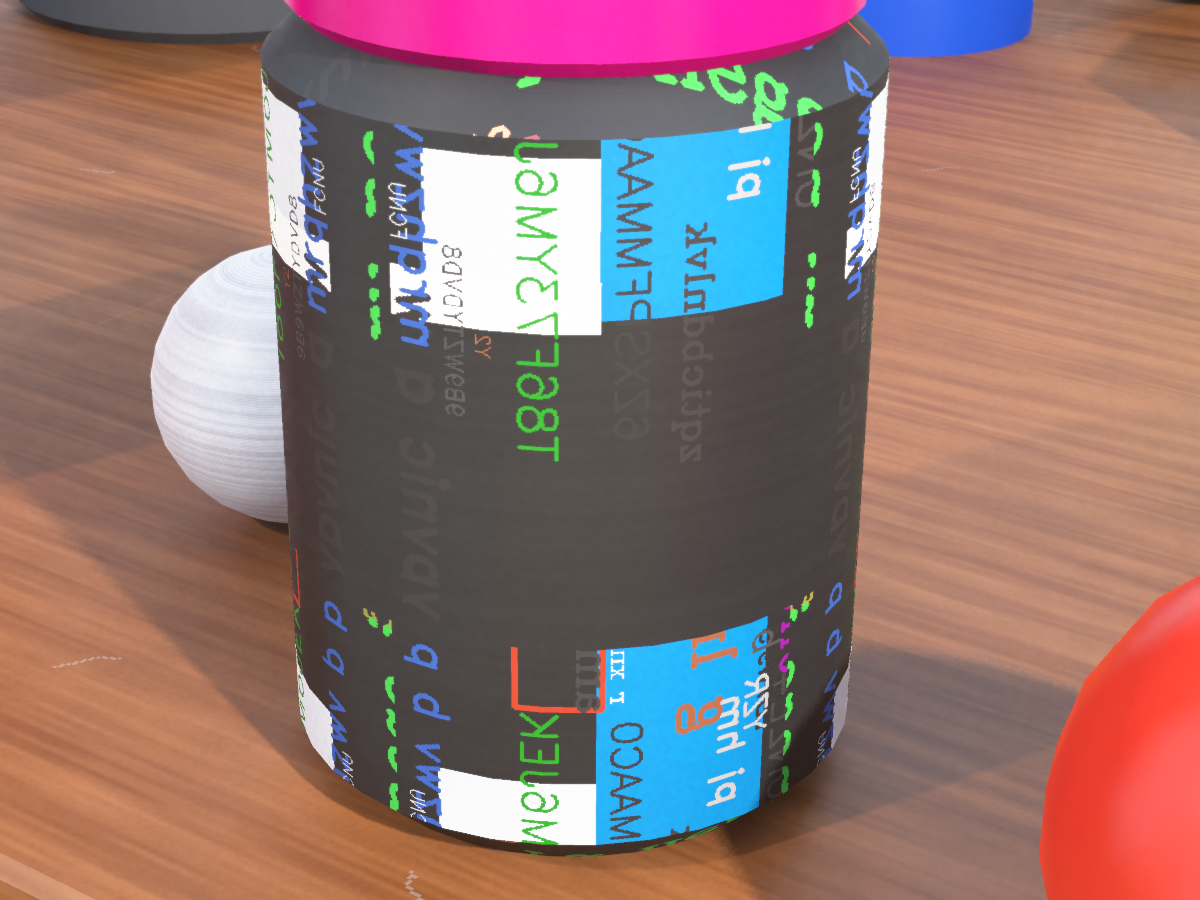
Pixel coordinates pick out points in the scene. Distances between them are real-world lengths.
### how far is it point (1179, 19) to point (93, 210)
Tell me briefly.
~32.1cm

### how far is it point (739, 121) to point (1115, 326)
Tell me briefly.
~21.2cm

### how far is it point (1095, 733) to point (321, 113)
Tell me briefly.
~10.1cm

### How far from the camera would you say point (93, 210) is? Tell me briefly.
47.7cm from the camera.

